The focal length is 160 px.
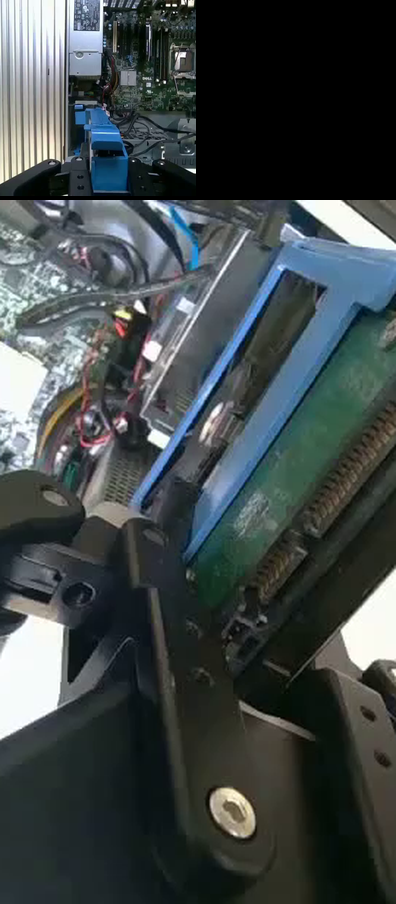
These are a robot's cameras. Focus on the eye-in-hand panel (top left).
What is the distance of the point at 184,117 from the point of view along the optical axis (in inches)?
19.42

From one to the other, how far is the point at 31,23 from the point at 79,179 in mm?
492

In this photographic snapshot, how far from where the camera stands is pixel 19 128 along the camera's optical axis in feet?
1.527

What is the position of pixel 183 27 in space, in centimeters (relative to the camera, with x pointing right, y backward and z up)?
(23.7, -46.6, 19.6)

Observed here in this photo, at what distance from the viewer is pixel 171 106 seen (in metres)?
0.480

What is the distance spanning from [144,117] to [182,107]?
0.361 feet

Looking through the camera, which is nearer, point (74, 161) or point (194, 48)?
point (74, 161)

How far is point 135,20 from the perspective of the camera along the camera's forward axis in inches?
18.25

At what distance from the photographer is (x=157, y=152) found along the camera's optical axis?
375 millimetres

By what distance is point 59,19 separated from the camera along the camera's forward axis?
1.541 ft

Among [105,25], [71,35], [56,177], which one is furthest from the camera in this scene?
[105,25]

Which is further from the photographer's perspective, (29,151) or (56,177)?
(29,151)

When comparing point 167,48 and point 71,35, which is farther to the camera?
point 167,48

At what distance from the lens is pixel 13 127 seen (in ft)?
1.519

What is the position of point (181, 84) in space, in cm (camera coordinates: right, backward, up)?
(24.0, -48.1, 3.8)

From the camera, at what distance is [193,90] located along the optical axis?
481mm

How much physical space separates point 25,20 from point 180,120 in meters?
0.499

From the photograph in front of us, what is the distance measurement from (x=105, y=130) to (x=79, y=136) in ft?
0.915

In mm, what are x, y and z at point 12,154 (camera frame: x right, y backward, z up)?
(-258, -462, -170)

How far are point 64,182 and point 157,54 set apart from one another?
43.3cm

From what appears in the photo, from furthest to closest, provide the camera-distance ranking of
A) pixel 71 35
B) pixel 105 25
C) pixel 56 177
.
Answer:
pixel 105 25 → pixel 71 35 → pixel 56 177

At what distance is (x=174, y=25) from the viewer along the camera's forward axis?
18.36 inches

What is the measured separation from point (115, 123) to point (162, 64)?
21.0 cm
